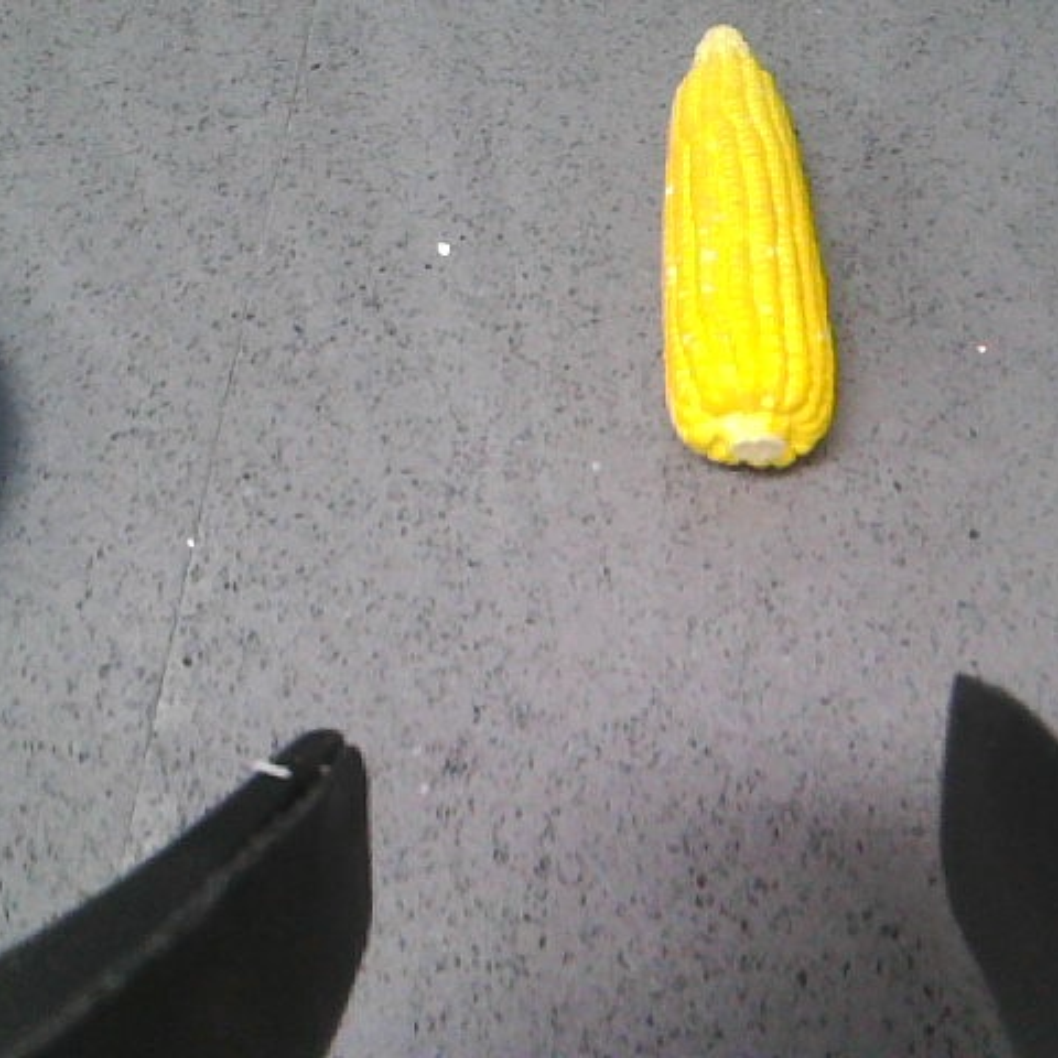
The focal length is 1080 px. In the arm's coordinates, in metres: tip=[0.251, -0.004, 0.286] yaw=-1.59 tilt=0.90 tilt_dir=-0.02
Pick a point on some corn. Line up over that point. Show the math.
Corn: at (748, 358)
Going straight down, the gripper lands at: (671, 1003)
Error right in the image ≈ 0.026 m
Error up in the image ≈ 0.164 m
Image right, in the arm's axes = (cos(yaw), sin(yaw)) = (cos(-1.59), sin(-1.59)) = (-0.019, -1.000)
Image up, in the arm's axes = (-sin(yaw), cos(yaw)) = (1.000, -0.019)
Move = error right · image right + error up · image up = 0.026 · (-0.019, -1.000) + 0.164 · (1.000, -0.019) = (0.164, -0.029) m
Goal = tip + move = (0.251, -0.004) + (0.164, -0.029) = (0.415, -0.033) m
Length of the move = √(0.164² + (-0.029)²) = 0.167 m
Lined up before the move (within 0.02 m)? 0.167 ≥ 0.02, so no
